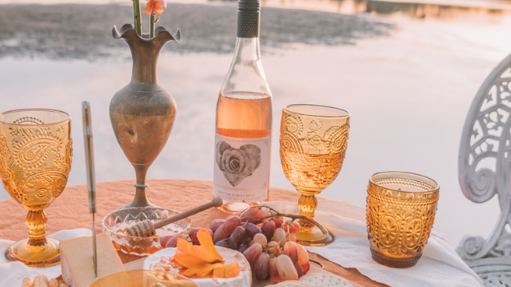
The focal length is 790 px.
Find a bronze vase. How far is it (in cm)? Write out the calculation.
Location: (142, 107)
Endpoints: (139, 205), (157, 27)
Span in pixels = √((157 - 139)² + (205 - 27)²) = 179 px
True span ≈ 23.7 cm
Depth = focal length · true span / span in pixels = 790 · 23.7 / 179 = 104.6 cm
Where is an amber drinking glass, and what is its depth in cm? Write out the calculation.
Location: (34, 173)
Endpoints: (32, 109), (36, 266)
Span in pixels = √((36 - 32)² + (266 - 109)²) = 157 px
True span ≈ 19.1 cm
Depth = focal length · true span / span in pixels = 790 · 19.1 / 157 = 96.1 cm
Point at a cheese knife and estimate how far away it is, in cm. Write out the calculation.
Location: (91, 177)
Endpoints: (84, 100), (96, 275)
Span in pixels = √((96 - 84)² + (275 - 100)²) = 175 px
True span ≈ 18.3 cm
Depth = focal length · true span / span in pixels = 790 · 18.3 / 175 = 82.6 cm
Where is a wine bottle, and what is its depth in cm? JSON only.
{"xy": [243, 118], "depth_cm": 119.3}
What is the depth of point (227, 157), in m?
1.096
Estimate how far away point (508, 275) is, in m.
1.481
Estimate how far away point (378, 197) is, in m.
0.982
